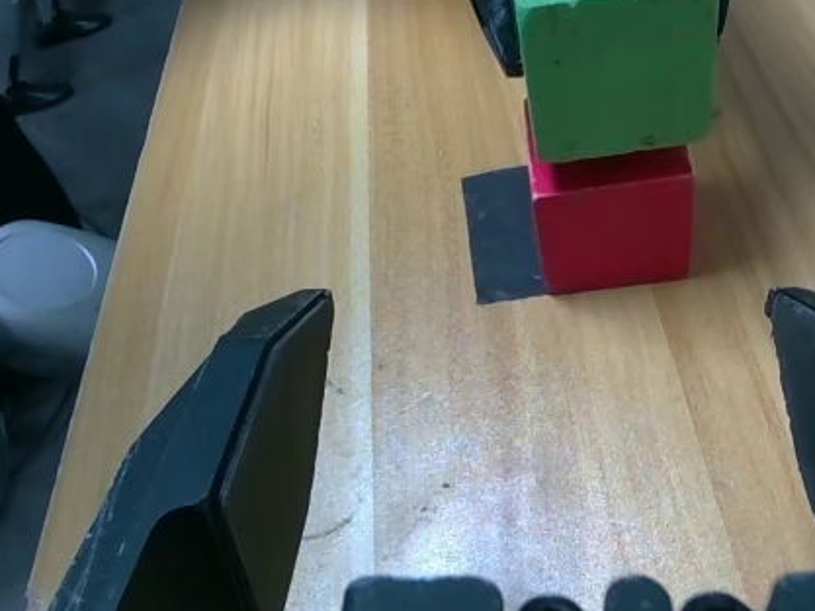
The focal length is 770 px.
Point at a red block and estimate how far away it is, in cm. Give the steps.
Position in the image: (612, 217)
Opposite edges: (532, 199), (692, 187)
Apparent span = sqrt((692 - 532)^2 + (199 - 187)^2) = 160 px
Actual span: about 3.9 cm
Distance from the camera = focal length * actual span / apparent span = 770 * 3.9 / 160 = 18.8 cm
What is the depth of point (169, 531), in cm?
7.5
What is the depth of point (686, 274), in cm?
21.2
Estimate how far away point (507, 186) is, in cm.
25.0
